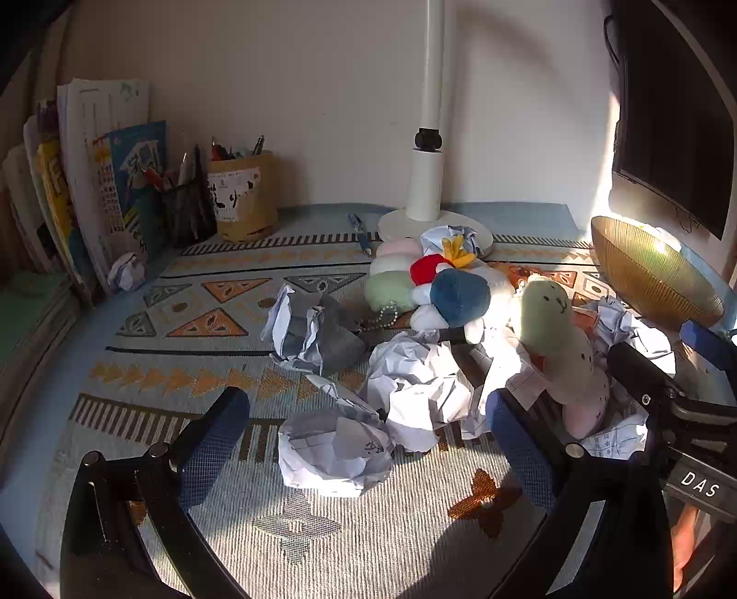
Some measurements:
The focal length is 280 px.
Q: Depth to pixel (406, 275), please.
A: 9.3 in.
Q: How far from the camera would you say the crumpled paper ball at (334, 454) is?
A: 4.1 in.
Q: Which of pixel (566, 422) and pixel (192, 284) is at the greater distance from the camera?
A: Pixel (192, 284).
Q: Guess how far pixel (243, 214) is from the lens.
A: 13.3 in.
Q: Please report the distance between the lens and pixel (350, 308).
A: 9.8 in.
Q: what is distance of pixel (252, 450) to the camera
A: 5.6 in.
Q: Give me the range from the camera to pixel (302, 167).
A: 15.6 in.
